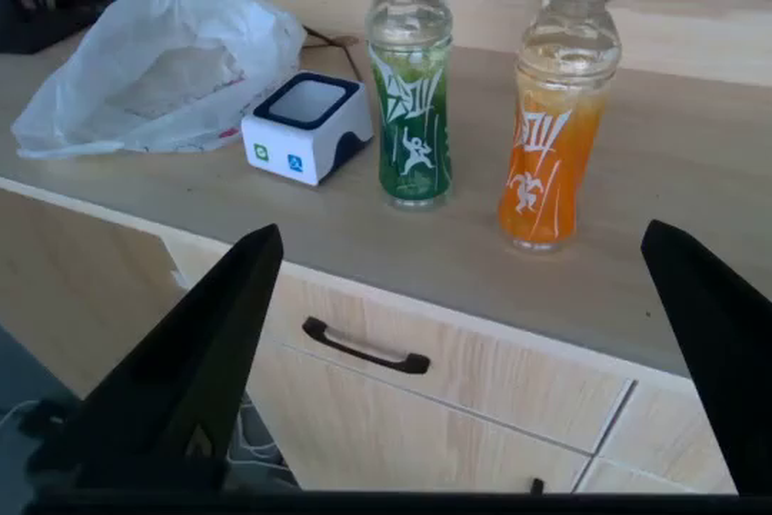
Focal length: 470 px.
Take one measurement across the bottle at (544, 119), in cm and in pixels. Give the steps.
True size ≈ 5.4 cm
Edge pixels: (517, 112), (594, 132)
Apparent size = √((594 − 517)² + (132 − 112)²) = 80 px
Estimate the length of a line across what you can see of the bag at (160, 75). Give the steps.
True size ≈ 29.9 cm
Edge pixels: (46, 81), (296, 69)
Apparent size = √((296 − 46)² + (81 − 69)²) = 250 px
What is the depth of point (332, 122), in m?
0.469
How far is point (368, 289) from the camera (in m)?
0.398
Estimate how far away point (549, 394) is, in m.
0.402
